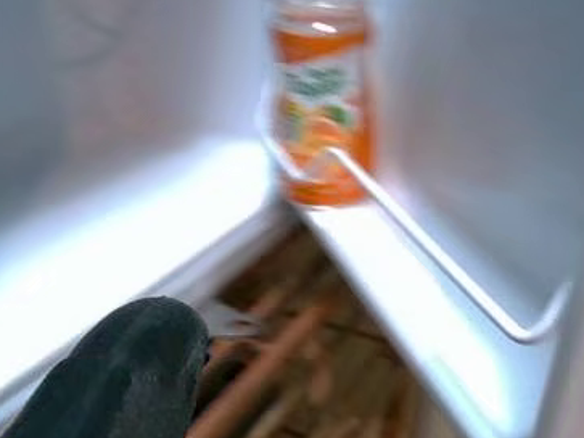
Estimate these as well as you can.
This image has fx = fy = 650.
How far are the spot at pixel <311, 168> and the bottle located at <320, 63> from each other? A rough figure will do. 0.06 m
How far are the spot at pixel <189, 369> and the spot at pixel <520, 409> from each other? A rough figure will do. 0.16 m
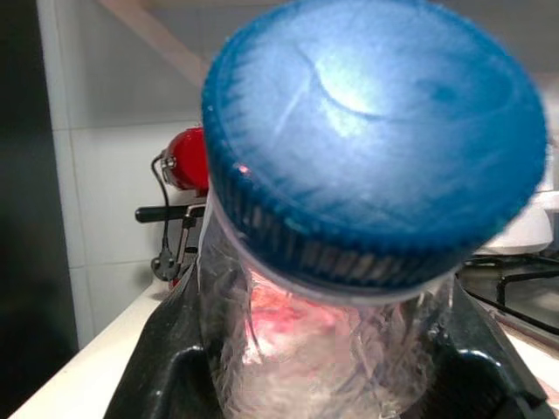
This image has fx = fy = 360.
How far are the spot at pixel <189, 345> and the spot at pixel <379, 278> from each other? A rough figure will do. 0.03 m
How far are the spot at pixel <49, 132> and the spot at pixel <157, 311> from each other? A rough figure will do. 0.78 m
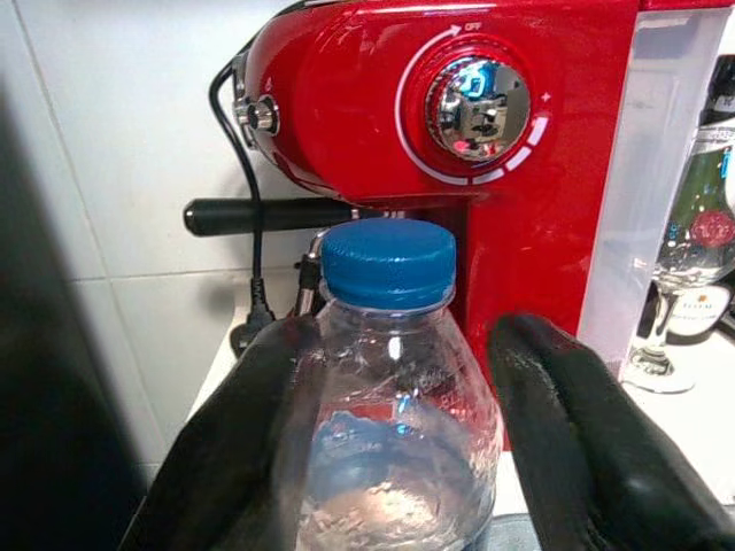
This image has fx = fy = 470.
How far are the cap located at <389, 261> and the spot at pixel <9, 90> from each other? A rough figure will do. 0.48 m
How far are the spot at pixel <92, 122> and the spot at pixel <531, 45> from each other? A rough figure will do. 0.40 m
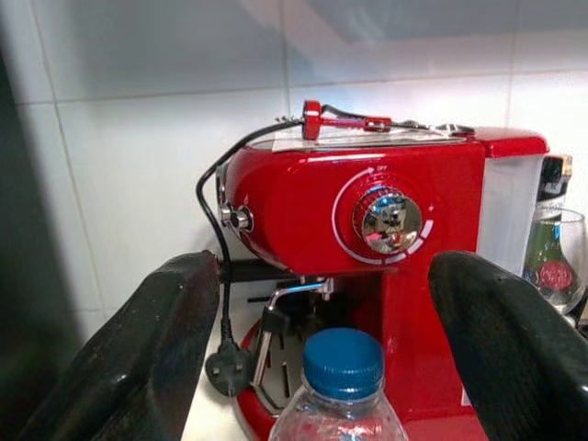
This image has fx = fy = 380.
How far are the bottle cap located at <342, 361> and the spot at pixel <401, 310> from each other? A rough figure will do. 0.17 m
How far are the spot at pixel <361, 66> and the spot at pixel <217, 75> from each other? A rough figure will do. 0.17 m
